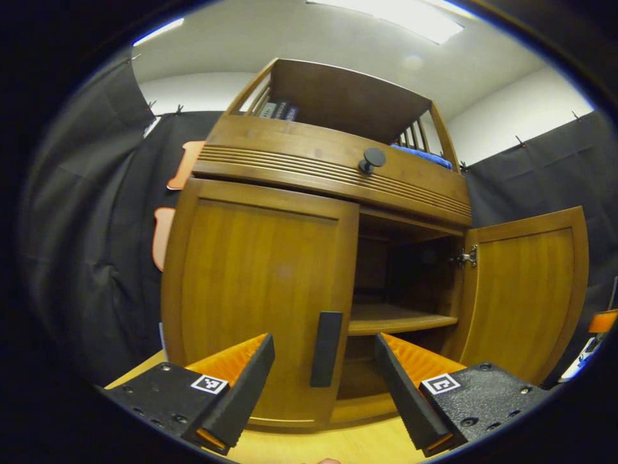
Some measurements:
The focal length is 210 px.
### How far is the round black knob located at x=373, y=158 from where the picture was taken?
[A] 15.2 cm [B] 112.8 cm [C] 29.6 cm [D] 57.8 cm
[C]

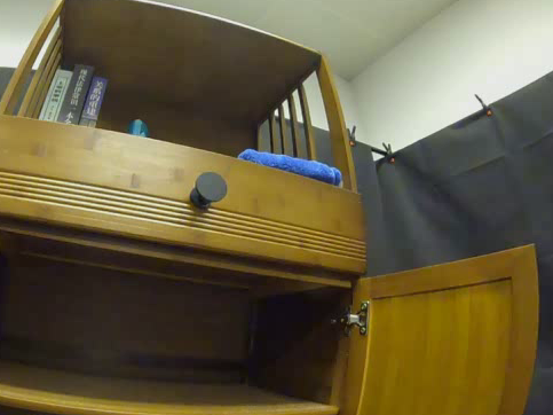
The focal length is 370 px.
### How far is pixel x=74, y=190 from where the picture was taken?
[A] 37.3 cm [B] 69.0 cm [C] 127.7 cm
[A]

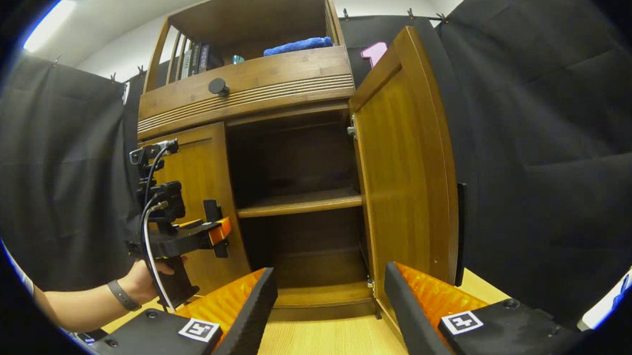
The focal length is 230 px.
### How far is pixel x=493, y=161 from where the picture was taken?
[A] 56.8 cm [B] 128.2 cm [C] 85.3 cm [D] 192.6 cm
[C]

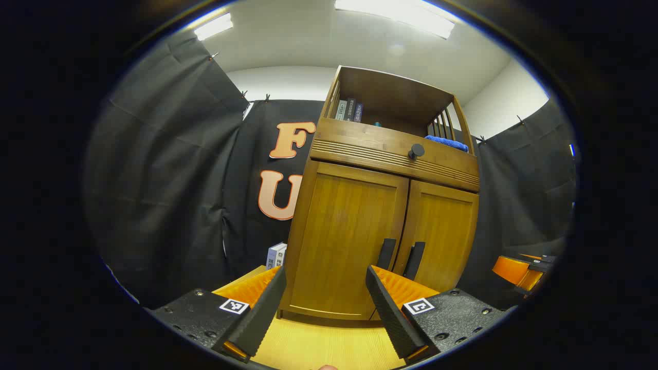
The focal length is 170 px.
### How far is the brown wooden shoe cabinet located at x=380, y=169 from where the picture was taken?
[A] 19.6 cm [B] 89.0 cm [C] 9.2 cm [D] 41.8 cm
[D]

